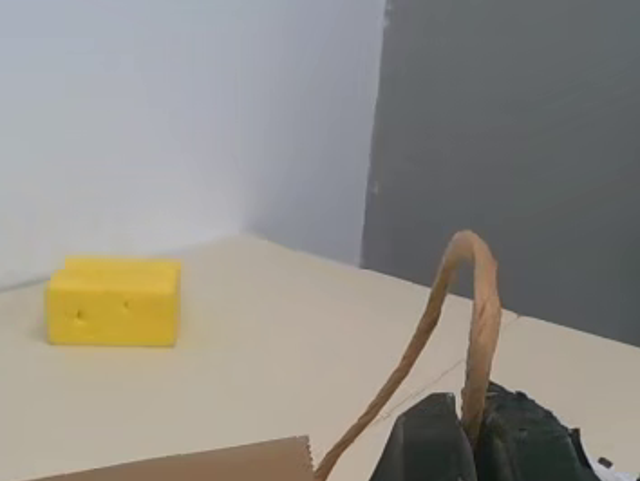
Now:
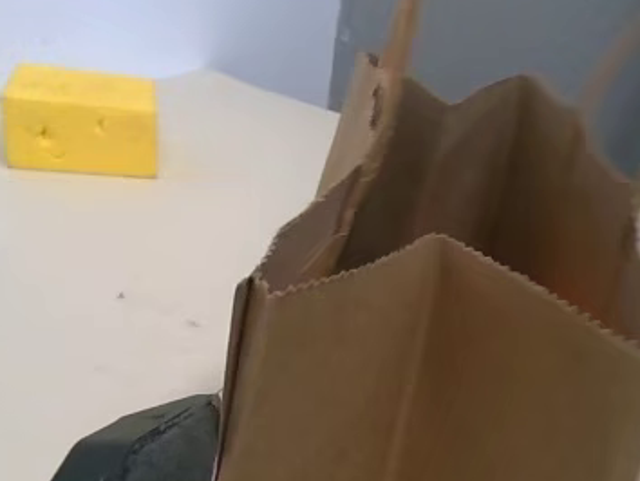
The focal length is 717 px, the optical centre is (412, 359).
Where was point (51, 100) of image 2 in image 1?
[84, 288]
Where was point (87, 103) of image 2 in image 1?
[114, 290]
